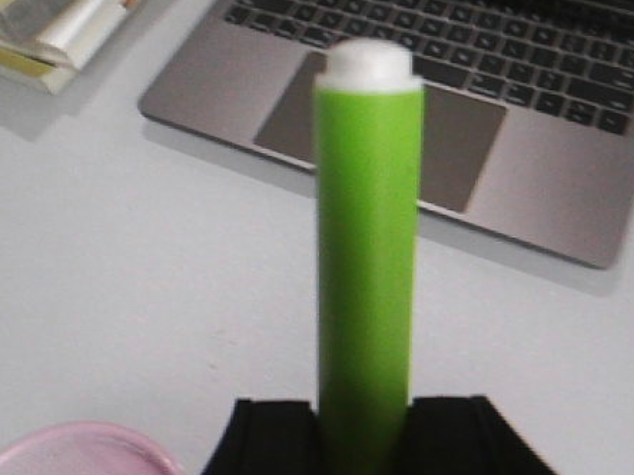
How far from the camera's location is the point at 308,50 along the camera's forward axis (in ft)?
1.56

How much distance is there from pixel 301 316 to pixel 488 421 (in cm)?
27.8

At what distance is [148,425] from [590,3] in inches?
15.33

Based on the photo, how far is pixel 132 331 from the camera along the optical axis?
38.3cm

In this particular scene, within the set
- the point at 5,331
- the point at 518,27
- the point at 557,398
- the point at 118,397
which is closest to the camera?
the point at 557,398

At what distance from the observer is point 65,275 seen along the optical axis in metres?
0.41

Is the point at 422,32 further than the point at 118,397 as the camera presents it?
Yes

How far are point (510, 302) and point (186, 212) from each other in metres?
0.19

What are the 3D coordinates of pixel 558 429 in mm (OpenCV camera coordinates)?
(116, 92, 332)

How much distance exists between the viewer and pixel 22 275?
1.343ft

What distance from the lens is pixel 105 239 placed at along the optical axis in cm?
41.7

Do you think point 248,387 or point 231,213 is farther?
point 231,213

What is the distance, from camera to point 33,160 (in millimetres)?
455

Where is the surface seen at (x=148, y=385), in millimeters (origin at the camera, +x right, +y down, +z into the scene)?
(-86, 76, 365)

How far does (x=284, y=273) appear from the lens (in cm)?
39.4

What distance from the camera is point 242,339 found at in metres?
0.37

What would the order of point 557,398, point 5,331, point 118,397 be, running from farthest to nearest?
point 5,331 > point 118,397 > point 557,398

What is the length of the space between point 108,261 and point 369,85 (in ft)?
1.14

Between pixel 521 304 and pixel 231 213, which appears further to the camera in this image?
pixel 231 213

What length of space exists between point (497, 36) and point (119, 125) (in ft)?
0.83

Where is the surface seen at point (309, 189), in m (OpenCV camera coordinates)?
(-0.004, -0.029, 0.425)

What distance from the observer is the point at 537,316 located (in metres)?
0.36

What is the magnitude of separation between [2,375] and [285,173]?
19.1 centimetres
